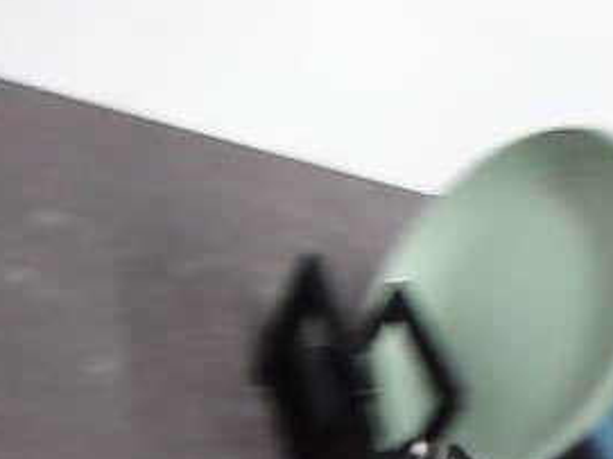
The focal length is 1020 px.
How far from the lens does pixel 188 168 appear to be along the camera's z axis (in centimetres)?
77.4

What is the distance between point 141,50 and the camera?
2.650 feet

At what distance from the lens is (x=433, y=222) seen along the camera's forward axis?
22.97 inches

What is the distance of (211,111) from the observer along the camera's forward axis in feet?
2.779

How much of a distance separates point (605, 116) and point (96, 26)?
454 millimetres

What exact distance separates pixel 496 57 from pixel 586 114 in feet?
0.375

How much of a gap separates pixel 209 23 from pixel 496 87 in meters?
0.255

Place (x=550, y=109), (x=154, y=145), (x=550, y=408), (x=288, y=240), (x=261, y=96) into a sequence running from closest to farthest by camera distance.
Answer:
(x=550, y=408)
(x=288, y=240)
(x=154, y=145)
(x=261, y=96)
(x=550, y=109)

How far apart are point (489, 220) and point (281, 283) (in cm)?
15.9

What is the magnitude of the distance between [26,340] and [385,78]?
44.0 centimetres

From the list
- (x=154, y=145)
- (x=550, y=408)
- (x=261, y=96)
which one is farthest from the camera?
(x=261, y=96)

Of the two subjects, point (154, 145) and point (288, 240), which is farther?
point (154, 145)

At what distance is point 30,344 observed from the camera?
514 mm

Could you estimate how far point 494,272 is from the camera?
557 millimetres

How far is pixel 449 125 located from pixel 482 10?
0.106m

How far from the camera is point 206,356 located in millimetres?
564

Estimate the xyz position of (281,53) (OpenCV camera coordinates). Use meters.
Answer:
(-0.019, -0.140, 0.834)

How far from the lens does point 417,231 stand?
584 millimetres

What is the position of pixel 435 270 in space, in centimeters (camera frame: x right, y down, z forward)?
(7.3, 2.3, 57.7)

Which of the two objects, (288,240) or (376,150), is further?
(376,150)

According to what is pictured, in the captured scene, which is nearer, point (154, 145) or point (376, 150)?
point (154, 145)

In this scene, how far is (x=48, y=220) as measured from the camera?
0.628m

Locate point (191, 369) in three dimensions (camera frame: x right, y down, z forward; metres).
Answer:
(-0.060, 0.074, 0.547)
